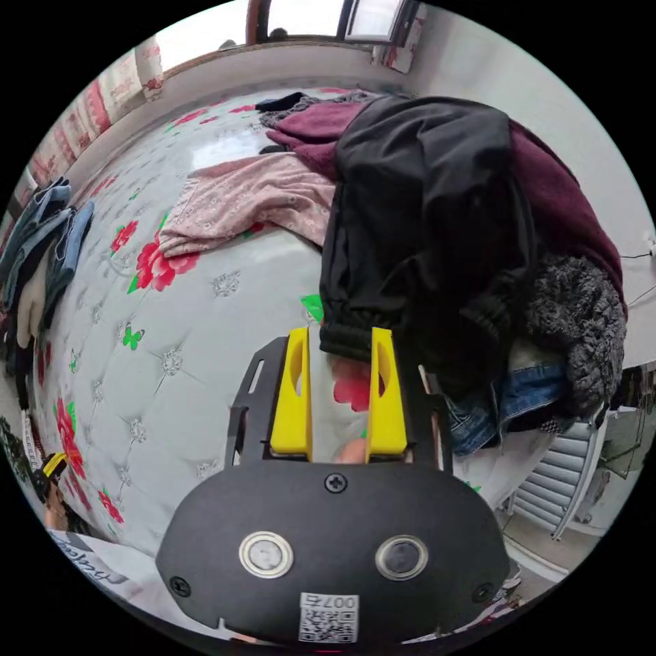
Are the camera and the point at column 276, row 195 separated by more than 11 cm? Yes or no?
yes

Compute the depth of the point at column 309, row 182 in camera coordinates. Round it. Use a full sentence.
By my estimate, the point at column 309, row 182 is 23 cm from the camera.

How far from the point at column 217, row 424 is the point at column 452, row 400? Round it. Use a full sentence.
The real-world distance between the point at column 452, row 400 and the point at column 217, row 424 is approximately 25 cm.

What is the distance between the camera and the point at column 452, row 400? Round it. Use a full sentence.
In this image, the depth of the point at column 452, row 400 is roughly 17 cm.

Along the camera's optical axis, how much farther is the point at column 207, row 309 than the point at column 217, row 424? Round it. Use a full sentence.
The camera's distance to the point at column 207, row 309 is greater than its distance to the point at column 217, row 424 by 3 cm.

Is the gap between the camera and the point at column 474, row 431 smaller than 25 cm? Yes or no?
yes

